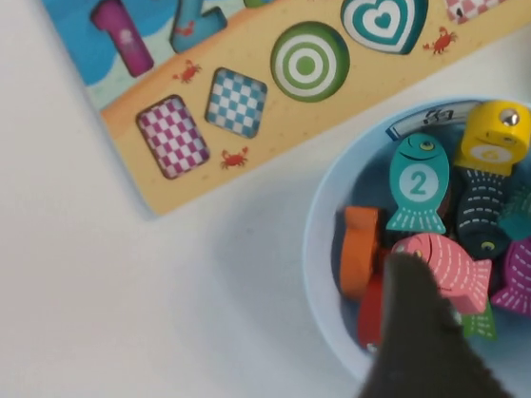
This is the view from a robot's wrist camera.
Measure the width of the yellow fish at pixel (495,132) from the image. Around 2.3 centimetres.
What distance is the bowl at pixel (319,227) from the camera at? Around 22.5 centimetres.
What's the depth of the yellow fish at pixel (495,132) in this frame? Around 20.5 centimetres.
